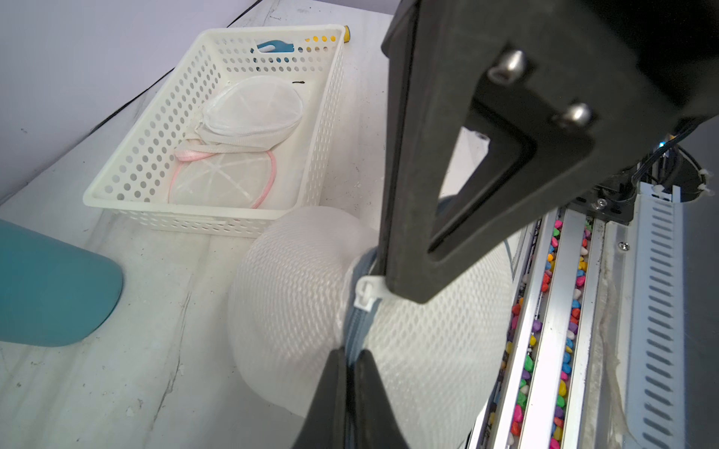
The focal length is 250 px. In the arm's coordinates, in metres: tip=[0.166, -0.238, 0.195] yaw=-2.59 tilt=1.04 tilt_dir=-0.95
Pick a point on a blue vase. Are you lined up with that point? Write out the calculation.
Blue vase: pixel (61, 284)
Where the gripper would land if it went straight down: (374, 382)
Gap right in the picture ≈ -0.306 m
Gap up in the picture ≈ 0.077 m
Picture right, in the arm's axes = (cos(yaw), sin(yaw)) = (cos(-2.59), sin(-2.59)) = (-0.852, -0.524)
Picture up, in the arm's axes = (-sin(yaw), cos(yaw)) = (0.524, -0.852)
Move = gap right × picture right + gap up × picture up = -0.306 × (-0.852, -0.524) + 0.077 × (0.524, -0.852) = (0.301, 0.095) m
New position = tip + move = (0.166, -0.238) + (0.301, 0.095) = (0.467, -0.143) m
Distance to move = √(0.301² + 0.095²) = 0.316 m
Lined up (within 0.02 m)? 0.316 ≥ 0.02, so no
